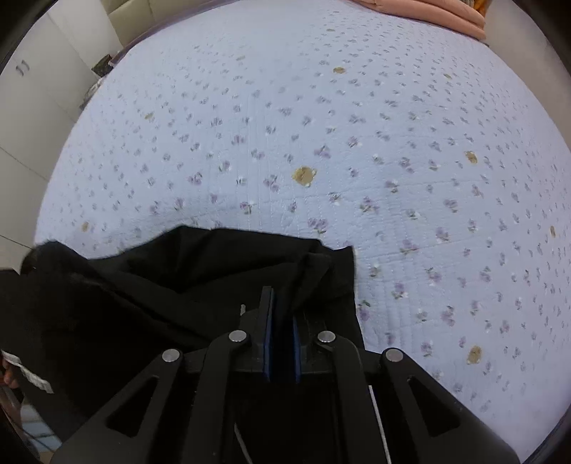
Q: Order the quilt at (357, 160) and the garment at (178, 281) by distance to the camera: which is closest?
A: garment
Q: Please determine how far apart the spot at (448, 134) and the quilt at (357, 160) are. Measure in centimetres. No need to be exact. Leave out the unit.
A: 15
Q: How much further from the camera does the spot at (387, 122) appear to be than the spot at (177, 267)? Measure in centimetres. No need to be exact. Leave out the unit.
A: 6
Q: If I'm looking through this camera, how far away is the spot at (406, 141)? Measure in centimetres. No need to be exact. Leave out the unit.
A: 21
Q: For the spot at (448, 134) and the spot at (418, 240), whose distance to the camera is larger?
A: spot at (448, 134)
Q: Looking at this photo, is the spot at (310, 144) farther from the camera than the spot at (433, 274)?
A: Yes.
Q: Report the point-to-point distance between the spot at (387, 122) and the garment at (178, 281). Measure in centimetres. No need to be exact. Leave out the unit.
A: 28
